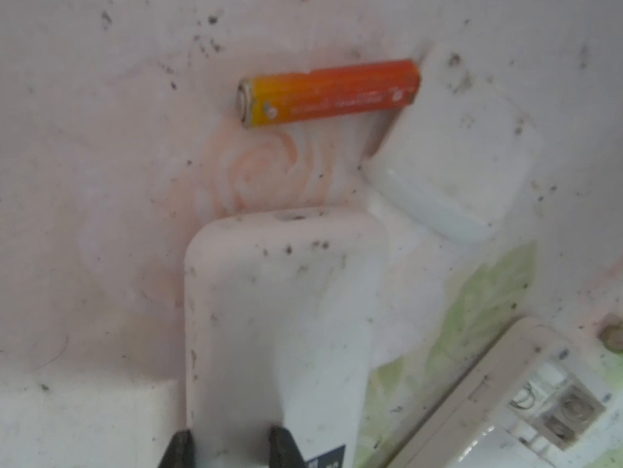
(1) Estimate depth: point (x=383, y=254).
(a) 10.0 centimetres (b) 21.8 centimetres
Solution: (a)
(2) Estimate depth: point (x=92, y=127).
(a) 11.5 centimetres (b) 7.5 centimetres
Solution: (b)
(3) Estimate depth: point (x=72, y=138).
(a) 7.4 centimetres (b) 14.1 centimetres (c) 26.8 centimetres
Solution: (a)
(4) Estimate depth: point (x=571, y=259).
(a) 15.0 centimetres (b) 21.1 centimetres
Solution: (a)
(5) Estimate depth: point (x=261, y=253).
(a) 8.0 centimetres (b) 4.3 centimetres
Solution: (a)
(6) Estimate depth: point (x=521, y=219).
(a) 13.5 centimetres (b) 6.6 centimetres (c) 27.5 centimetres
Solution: (a)
